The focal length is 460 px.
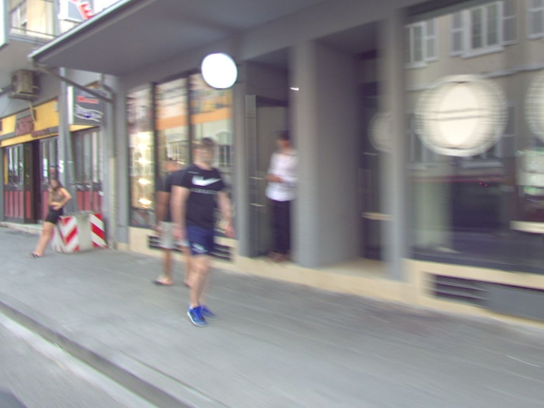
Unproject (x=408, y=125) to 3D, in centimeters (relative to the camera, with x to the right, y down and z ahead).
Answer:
(147, -82, 480)

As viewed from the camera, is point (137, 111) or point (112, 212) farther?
point (112, 212)

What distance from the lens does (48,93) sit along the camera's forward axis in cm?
1266

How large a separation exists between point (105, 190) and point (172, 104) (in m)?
3.22

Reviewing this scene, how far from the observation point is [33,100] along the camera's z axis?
13.4m

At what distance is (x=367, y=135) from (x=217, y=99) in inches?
96.0

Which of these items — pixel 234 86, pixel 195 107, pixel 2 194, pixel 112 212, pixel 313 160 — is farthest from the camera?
pixel 2 194

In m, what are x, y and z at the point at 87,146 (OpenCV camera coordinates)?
(-4.76, -1.47, 12.34)

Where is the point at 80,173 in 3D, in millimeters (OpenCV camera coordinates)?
(-4883, -764, 12274)

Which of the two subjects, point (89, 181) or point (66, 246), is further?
point (89, 181)

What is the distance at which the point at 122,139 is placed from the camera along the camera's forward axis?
957 cm

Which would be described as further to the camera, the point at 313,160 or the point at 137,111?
the point at 137,111

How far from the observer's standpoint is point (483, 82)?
422 cm

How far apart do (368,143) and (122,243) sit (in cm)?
568

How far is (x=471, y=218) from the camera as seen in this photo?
14.2 feet

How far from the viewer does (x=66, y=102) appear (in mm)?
11978

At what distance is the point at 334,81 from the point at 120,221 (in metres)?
5.73

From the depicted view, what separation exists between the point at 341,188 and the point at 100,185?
6.61 m

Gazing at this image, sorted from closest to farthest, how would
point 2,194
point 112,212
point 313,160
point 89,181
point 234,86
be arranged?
point 313,160, point 234,86, point 112,212, point 89,181, point 2,194

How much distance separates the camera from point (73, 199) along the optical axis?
10211mm

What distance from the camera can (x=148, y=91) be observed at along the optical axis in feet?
28.7

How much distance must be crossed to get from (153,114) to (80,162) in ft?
15.0

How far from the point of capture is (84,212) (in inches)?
458
